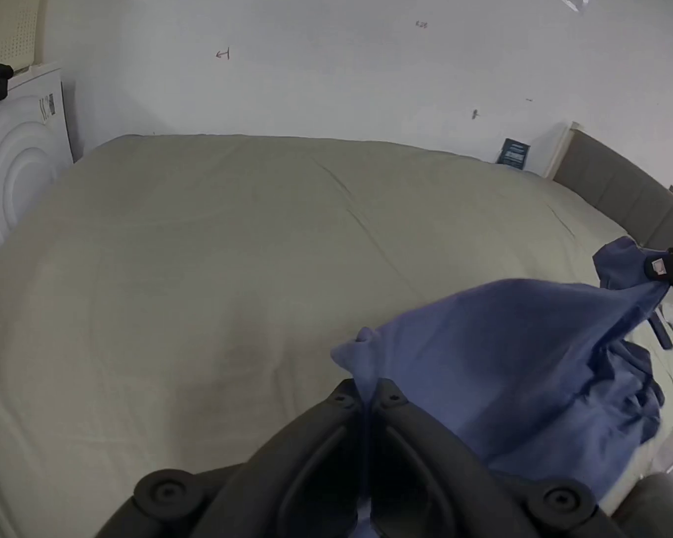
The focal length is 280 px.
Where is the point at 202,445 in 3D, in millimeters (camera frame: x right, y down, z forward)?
(-131, 165, 213)

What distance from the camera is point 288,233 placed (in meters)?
0.45

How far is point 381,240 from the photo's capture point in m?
0.47

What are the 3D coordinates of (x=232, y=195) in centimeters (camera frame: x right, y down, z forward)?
(-20.4, -14.2, 51.6)

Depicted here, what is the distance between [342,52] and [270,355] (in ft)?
3.07

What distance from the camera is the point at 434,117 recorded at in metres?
0.95

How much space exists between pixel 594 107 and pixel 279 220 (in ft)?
5.74

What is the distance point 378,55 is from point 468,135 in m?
0.52

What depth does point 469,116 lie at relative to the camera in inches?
37.75

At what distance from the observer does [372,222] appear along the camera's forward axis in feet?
1.68

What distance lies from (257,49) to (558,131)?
143.4 cm

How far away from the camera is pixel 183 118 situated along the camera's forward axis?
81.3 centimetres

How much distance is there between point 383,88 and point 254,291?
88.0 cm

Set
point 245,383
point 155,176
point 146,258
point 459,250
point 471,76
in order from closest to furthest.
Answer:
point 245,383 → point 146,258 → point 459,250 → point 155,176 → point 471,76

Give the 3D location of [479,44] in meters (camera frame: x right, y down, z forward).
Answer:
(0.513, -0.865, 0.740)

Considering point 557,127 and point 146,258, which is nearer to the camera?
point 146,258

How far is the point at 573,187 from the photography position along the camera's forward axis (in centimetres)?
98.3

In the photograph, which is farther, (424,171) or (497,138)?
(497,138)

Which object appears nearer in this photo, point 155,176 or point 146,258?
point 146,258

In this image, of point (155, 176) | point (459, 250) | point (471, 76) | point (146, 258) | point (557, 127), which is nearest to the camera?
point (146, 258)

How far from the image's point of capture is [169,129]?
824 mm

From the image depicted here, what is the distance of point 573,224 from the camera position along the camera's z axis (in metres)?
0.70

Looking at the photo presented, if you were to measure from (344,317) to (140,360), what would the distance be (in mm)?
253
